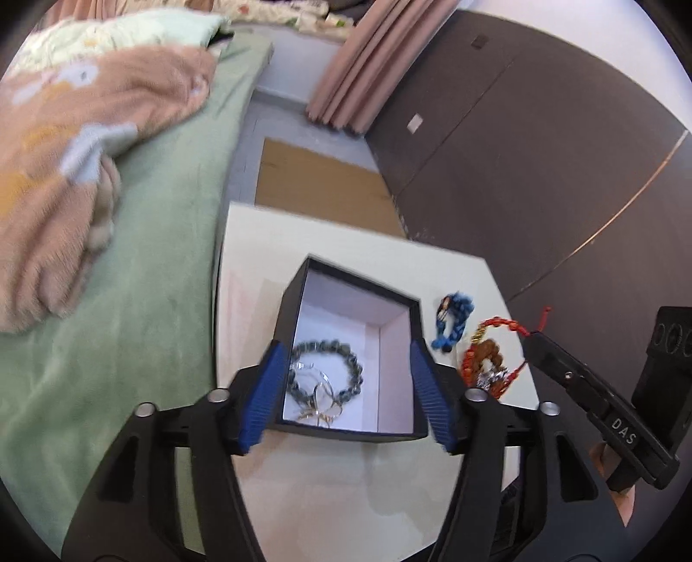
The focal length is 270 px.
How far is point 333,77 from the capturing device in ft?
3.845

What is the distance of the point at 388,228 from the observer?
3.888ft

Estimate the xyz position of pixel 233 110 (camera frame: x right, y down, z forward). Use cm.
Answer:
(-20.8, -31.0, 38.8)

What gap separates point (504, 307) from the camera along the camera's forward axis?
41.4 centimetres

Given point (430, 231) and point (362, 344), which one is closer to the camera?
point (362, 344)

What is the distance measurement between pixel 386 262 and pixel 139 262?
0.880 ft

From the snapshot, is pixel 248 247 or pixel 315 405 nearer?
pixel 315 405

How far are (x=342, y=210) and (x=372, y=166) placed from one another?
570mm

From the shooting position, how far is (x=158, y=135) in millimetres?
257

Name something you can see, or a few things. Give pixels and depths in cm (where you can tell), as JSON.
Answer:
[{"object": "square black box", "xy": [299, 303], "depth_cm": 16.9}, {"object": "dark bead bracelet", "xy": [350, 363]}, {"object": "flat cardboard sheet", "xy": [316, 182], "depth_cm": 113.2}, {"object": "fluffy tan blanket", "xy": [78, 173]}]

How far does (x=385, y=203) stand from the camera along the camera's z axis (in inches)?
51.09

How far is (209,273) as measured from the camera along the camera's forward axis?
214 mm

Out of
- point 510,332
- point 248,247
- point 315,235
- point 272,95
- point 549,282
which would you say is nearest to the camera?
point 248,247

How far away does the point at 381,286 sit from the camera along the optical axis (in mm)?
214

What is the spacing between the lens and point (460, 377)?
87mm

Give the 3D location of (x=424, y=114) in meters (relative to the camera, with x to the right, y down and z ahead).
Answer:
(0.411, -0.851, 1.157)

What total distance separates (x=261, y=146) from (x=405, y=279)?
1.107m

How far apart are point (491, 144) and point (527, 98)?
0.858 feet
